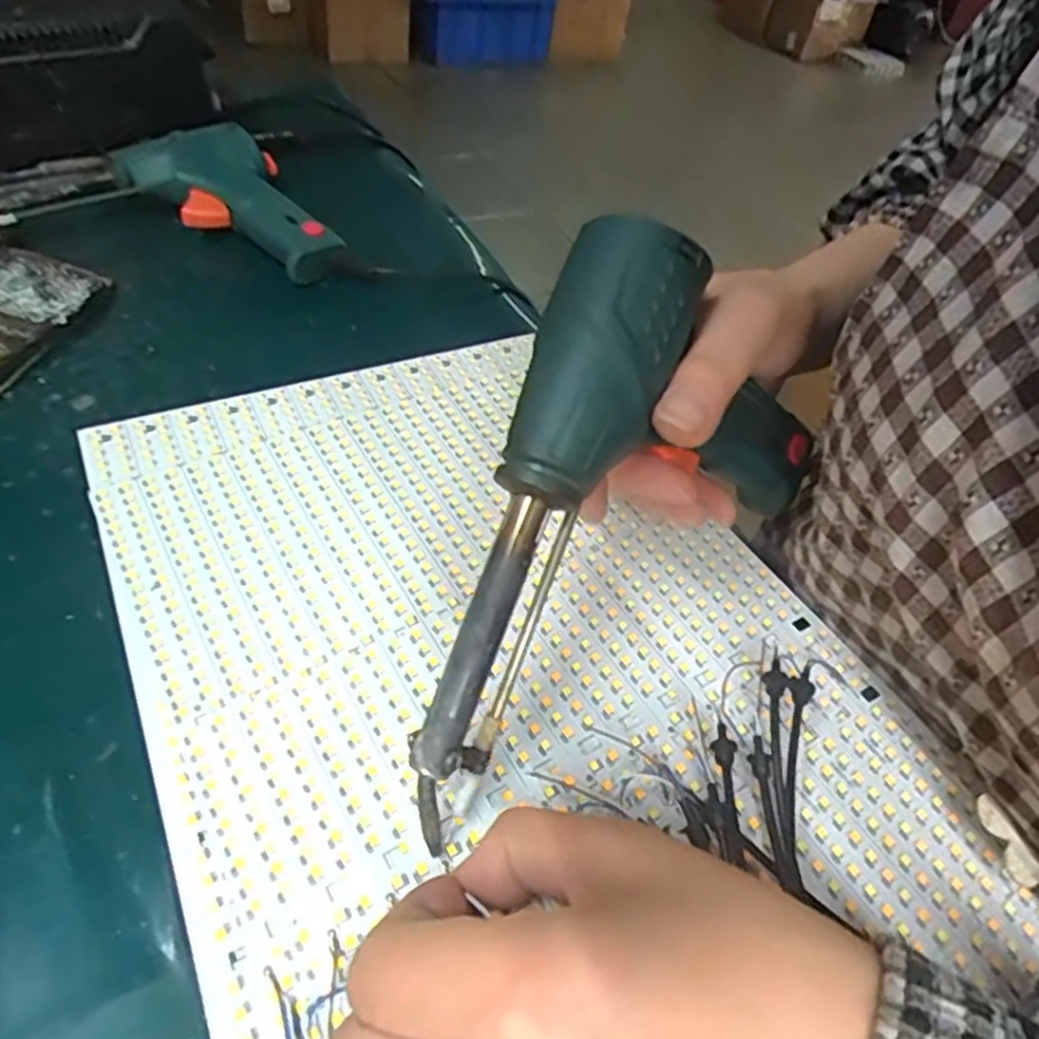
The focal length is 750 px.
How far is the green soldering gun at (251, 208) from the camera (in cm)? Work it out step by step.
Endpoints: (111, 152), (325, 276)
Real size ≈ 15.7 cm
Size in pixels = √((325 − 111)² + (276 − 152)²) = 247 px
Depth = focal length × real size / size in pixels = 750 × 15.7 / 247 = 47.7 cm
